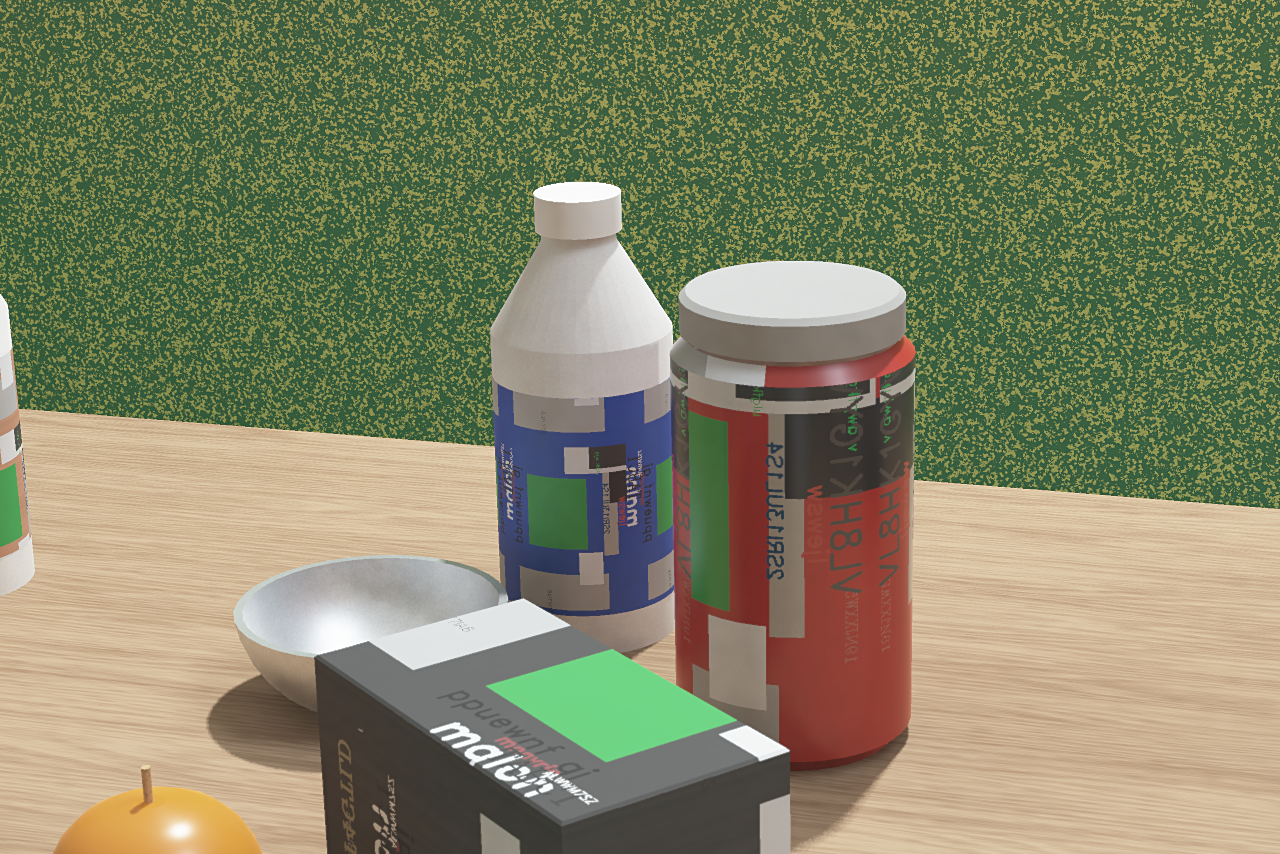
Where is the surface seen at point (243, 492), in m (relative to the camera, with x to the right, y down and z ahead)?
(-0.164, 0.027, 1.089)

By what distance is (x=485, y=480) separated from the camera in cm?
109.6

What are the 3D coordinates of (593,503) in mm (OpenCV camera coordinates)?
(-16, 26, 903)

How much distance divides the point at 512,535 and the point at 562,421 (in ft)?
0.17

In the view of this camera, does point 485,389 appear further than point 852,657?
Yes

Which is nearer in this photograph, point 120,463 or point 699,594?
point 699,594

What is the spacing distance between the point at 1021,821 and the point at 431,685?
200 mm

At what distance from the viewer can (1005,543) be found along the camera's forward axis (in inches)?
39.95

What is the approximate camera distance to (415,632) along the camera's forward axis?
738 millimetres

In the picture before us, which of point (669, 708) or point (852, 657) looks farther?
point (852, 657)

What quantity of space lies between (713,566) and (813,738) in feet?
0.21

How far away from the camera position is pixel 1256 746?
840mm

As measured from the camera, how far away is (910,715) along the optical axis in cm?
85.2

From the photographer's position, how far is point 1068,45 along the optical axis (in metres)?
1.24

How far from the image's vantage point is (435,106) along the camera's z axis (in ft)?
4.41

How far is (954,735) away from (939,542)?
0.571ft

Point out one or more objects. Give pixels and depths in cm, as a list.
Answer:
- bottle (585, 428): 89.4 cm

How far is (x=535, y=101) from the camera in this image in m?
1.33
